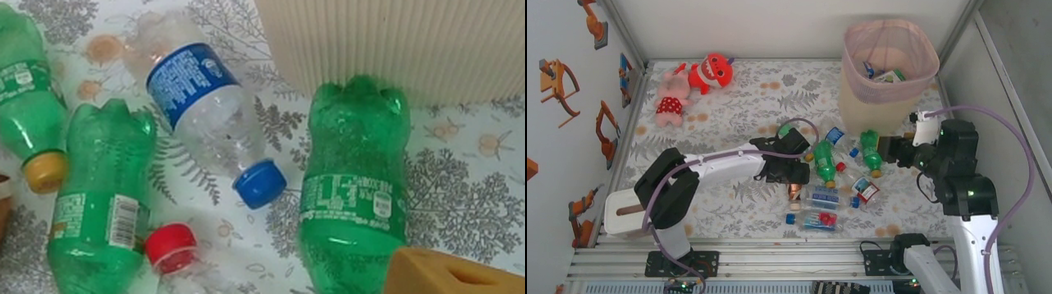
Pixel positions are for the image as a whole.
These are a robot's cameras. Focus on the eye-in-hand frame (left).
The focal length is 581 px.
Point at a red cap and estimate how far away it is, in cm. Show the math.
Location: (174, 249)
Opposite edges: (148, 259), (194, 236)
Size in pixels = √((194 - 148)² + (259 - 236)²) = 51 px
True size ≈ 3.2 cm
Distance from the camera = focal length · true size / size in pixels = 581 · 3.2 / 51 = 36.5 cm
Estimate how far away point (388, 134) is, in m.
0.349
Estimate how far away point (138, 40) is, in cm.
44.5
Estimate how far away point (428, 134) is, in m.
0.388
